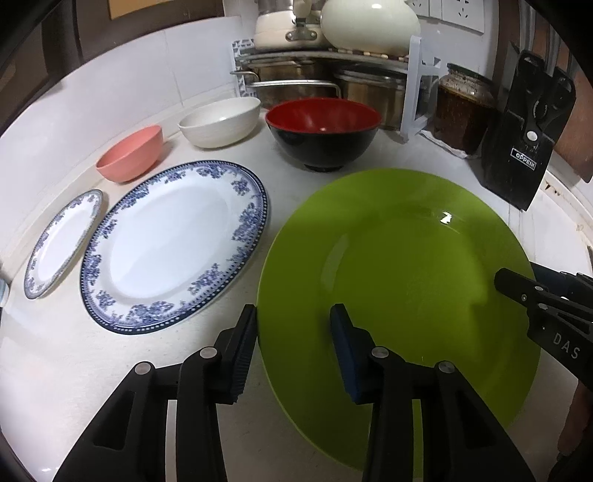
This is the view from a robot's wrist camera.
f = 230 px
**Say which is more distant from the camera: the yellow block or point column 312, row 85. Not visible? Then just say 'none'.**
none

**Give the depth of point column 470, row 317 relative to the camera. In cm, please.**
11.9 centimeters

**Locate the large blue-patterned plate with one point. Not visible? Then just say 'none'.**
column 174, row 241

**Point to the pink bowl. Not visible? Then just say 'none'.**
column 132, row 154

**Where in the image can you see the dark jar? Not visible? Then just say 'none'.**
column 463, row 108

